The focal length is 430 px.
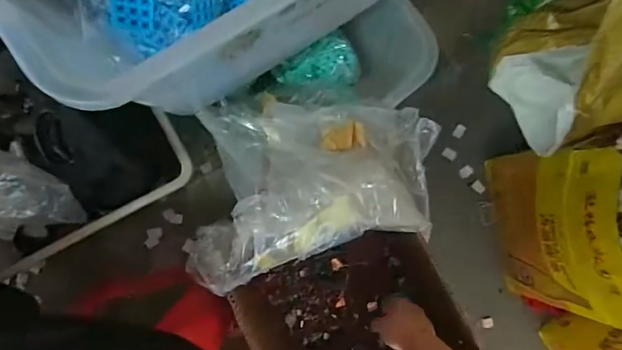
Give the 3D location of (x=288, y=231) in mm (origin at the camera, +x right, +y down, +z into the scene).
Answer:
(-30, 75, 566)

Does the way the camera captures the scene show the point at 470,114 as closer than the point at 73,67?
No

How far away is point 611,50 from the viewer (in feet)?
1.698

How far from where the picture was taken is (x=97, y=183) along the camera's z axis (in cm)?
61.5

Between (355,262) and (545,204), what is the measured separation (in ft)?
1.154

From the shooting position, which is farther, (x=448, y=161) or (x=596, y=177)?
(x=448, y=161)

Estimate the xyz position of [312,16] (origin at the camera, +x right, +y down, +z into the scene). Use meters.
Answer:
(0.001, -0.198, 0.539)

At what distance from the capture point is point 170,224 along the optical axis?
3.067ft

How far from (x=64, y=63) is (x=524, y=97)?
654 mm

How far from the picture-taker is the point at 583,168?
2.172ft

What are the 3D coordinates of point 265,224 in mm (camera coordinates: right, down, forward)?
(-60, 66, 561)

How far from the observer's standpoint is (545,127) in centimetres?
68.2

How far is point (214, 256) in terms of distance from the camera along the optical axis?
1.838 feet

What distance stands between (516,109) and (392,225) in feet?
1.016

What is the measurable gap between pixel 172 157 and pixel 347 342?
1.620 ft

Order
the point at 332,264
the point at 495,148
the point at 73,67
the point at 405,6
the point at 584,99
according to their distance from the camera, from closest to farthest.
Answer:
the point at 73,67 → the point at 584,99 → the point at 405,6 → the point at 332,264 → the point at 495,148

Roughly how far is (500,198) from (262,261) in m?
0.610

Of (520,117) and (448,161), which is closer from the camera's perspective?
(520,117)

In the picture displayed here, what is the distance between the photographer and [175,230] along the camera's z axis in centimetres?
93.9

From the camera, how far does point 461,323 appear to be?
1.911 feet

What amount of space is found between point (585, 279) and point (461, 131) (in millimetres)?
422

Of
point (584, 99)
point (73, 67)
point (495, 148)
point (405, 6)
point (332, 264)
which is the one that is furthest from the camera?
point (495, 148)

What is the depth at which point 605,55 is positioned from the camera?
1.724 ft
